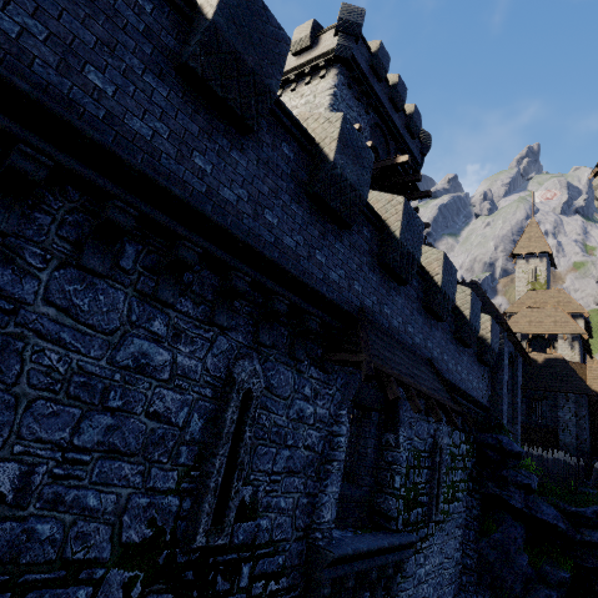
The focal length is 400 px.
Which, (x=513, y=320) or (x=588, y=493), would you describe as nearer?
(x=588, y=493)

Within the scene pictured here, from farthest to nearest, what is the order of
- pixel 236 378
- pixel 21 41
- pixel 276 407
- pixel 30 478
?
pixel 276 407 > pixel 236 378 > pixel 30 478 > pixel 21 41

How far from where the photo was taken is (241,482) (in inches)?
246

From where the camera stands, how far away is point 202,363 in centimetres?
589

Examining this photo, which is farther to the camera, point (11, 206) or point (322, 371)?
point (322, 371)

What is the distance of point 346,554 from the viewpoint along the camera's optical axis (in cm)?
762

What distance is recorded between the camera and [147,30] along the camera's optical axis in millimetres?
4834

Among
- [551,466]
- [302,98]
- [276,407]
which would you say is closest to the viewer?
[276,407]

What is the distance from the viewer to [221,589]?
6084 millimetres

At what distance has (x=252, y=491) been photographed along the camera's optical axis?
6.63m

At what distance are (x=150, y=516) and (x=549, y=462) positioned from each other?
81.6 ft

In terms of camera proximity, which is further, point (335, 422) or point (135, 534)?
point (335, 422)

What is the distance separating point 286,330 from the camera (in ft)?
24.3

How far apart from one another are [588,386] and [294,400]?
92.3ft

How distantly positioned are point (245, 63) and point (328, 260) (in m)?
3.75

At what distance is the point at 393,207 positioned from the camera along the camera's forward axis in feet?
32.1

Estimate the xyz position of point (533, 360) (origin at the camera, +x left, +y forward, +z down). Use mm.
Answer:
(-18061, 30778, 4646)

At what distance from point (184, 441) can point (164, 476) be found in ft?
1.56

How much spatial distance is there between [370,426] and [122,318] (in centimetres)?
763

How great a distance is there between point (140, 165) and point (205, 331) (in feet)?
8.08

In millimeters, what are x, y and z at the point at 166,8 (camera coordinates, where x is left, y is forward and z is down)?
(1727, 5053, -3796)

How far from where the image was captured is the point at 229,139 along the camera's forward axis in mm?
5857

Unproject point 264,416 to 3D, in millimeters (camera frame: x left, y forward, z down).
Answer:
(595, 6879, 1972)
